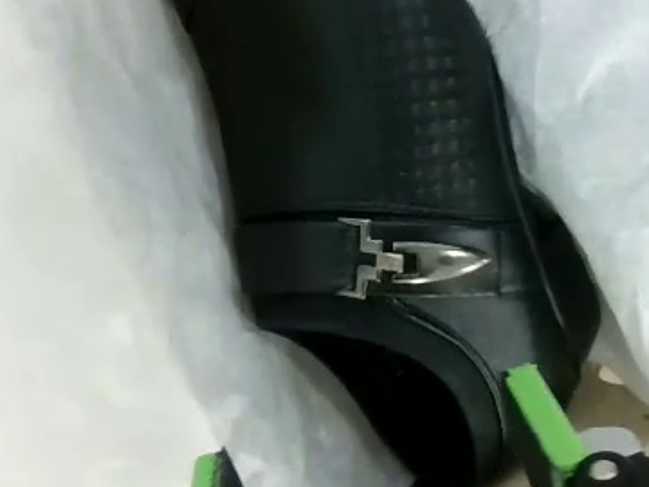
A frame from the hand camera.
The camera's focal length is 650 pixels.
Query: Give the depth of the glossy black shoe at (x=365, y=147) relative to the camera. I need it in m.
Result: 0.189 metres, roughly.
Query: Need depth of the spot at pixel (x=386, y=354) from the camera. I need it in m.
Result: 0.219 metres, roughly.
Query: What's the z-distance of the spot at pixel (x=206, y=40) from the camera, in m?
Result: Around 0.192 metres.
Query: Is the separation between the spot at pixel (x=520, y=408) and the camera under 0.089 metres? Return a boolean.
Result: False
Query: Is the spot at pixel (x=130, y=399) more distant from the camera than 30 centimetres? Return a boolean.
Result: False
